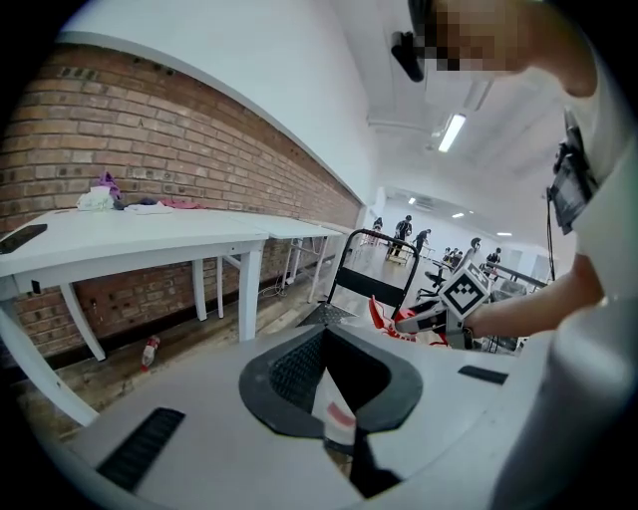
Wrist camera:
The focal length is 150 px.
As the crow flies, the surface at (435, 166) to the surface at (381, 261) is 2987 millimeters.
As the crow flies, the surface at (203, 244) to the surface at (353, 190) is 2644 millimeters.
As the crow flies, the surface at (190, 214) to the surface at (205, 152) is 434 millimeters.
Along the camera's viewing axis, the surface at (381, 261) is 4128 millimeters out.
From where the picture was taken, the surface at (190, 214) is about 481 millimeters away.
